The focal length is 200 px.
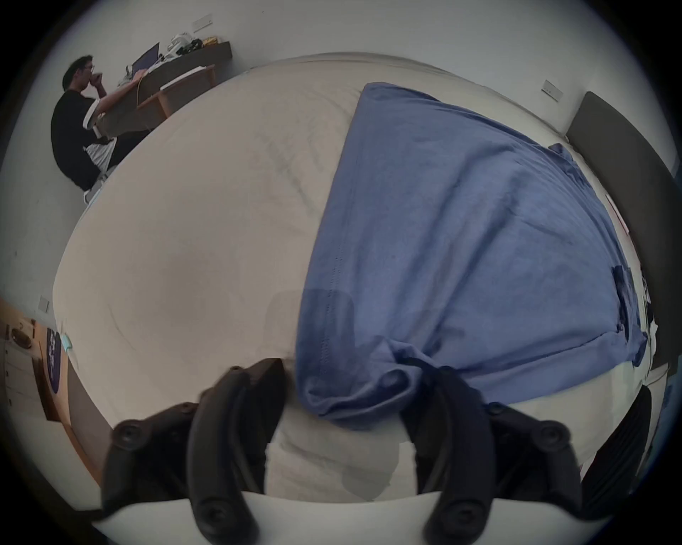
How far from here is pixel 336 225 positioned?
153 mm

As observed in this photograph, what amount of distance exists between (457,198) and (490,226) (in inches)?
1.82

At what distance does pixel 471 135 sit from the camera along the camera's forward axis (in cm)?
22.7

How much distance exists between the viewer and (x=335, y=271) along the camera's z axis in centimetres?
15.6

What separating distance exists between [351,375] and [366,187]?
0.165m

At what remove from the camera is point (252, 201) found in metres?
0.154

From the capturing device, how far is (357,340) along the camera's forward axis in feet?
0.441

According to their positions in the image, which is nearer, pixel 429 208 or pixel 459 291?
pixel 459 291

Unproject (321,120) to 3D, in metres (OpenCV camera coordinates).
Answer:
(-0.027, -0.204, 0.218)

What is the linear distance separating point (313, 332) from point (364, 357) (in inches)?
1.53

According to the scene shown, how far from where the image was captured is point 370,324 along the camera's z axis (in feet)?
0.457

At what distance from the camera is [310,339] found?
13.3 cm

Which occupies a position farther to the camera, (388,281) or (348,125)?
(348,125)

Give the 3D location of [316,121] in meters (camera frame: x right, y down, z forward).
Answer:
(-0.033, -0.201, 0.217)

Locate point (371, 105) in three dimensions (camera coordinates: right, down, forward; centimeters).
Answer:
(4.9, -27.2, 24.9)

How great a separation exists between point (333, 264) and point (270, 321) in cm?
6.7

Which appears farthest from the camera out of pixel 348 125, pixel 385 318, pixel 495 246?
pixel 348 125

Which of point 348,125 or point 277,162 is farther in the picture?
point 348,125

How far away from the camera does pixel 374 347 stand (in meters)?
0.131

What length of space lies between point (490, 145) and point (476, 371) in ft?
1.040

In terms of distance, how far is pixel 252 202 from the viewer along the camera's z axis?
0.153m

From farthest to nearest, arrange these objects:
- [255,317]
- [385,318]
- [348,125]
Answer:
[348,125] > [385,318] > [255,317]

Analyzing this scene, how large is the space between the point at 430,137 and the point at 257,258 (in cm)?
25.1
